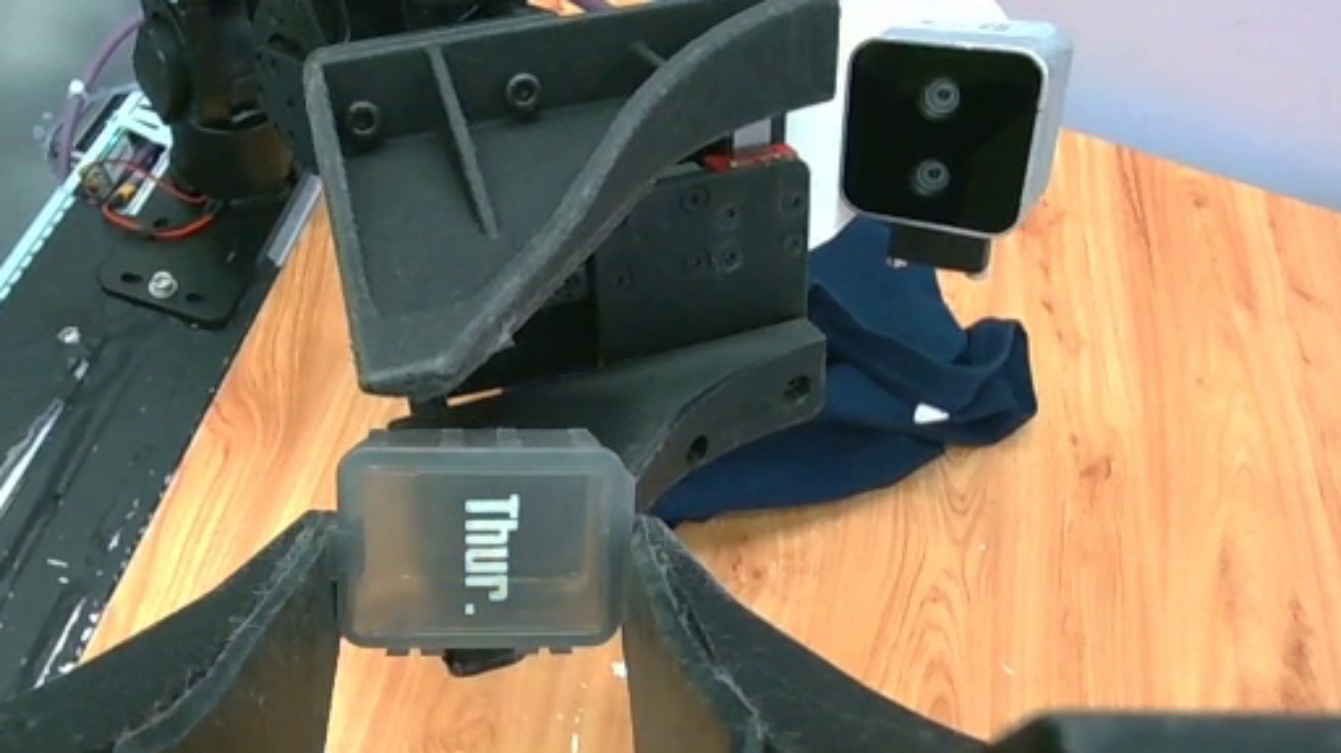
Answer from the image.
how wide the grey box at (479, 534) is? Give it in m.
0.038
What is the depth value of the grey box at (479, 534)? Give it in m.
0.134
